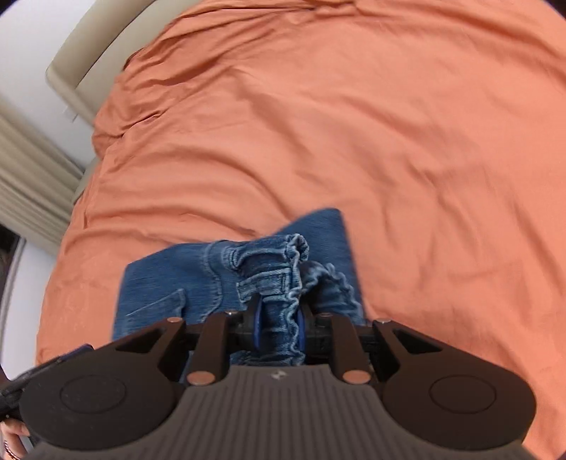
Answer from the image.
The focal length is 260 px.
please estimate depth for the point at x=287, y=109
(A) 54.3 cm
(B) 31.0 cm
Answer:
(B)
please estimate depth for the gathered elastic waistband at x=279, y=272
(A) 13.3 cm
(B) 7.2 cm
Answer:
(A)
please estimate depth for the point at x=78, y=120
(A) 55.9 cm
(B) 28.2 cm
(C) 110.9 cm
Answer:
(C)
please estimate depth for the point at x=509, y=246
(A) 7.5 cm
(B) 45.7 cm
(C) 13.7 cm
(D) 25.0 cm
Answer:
(C)
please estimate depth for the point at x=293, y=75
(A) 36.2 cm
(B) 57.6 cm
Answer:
(A)
